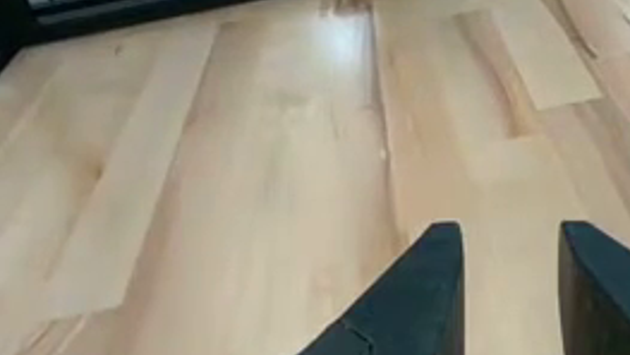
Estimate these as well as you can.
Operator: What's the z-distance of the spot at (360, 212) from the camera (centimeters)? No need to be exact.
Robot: About 42 centimeters
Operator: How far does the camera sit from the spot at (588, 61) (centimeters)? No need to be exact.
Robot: About 50 centimeters
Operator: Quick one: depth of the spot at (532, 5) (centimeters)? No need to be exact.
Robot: About 59 centimeters
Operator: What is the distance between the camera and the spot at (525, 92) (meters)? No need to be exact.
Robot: About 0.48 meters
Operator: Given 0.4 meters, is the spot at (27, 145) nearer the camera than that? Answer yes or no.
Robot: No
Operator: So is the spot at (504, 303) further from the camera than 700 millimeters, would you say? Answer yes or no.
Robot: No
